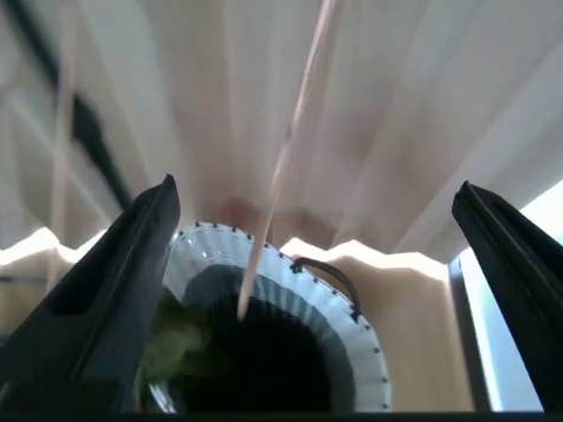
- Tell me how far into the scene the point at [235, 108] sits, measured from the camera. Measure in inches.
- The point at [235, 108] sits about 26.7 inches away.
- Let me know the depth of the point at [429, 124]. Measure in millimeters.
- I'd say 720 millimeters.
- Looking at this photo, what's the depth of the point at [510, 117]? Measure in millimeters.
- 672 millimeters or so.
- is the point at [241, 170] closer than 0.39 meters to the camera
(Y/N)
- N
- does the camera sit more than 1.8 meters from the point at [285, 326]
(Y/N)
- N
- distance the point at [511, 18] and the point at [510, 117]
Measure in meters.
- It's about 0.205 meters.
